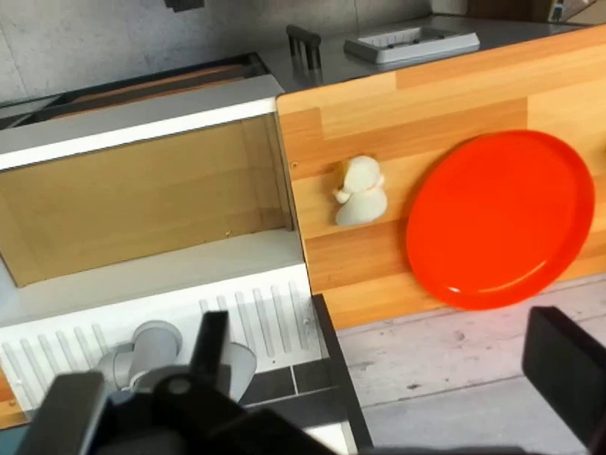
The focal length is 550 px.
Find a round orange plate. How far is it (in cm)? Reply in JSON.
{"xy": [499, 219], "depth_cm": 54.6}
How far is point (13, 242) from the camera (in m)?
0.59
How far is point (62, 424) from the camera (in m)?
0.09
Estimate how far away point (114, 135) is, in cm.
52.7
